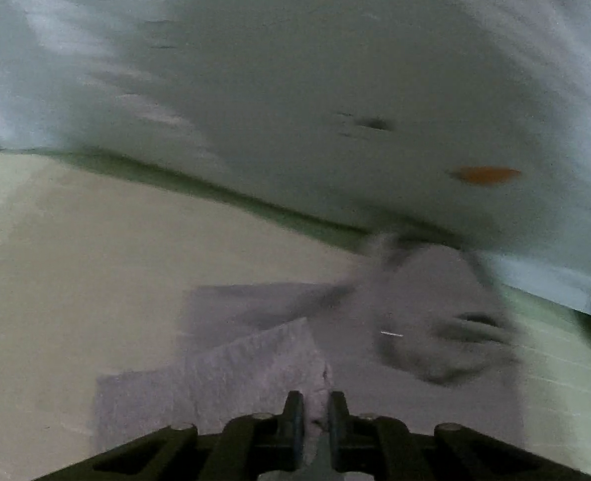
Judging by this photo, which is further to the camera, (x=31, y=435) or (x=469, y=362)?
(x=469, y=362)

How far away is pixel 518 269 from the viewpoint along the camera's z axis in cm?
43.6

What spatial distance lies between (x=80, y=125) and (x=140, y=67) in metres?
0.10

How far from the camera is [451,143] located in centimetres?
30.7

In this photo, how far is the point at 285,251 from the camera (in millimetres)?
354

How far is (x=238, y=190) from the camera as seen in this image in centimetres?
38.2

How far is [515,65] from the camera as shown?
0.24m

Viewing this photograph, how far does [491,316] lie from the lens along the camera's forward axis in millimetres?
330

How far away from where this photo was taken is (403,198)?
366 millimetres

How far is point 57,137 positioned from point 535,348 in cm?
62.1

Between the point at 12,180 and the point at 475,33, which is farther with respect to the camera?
the point at 12,180

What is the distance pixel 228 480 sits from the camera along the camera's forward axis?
0.202 feet

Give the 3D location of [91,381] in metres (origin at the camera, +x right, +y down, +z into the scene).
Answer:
(-0.131, 0.082, 0.199)

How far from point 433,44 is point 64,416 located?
13.95 inches

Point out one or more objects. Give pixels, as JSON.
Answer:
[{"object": "grey garment", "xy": [268, 359]}]

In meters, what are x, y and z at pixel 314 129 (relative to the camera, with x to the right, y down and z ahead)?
(0.016, -0.098, 0.318)

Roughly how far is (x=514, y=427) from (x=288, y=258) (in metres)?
0.26

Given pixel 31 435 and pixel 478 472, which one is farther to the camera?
pixel 31 435
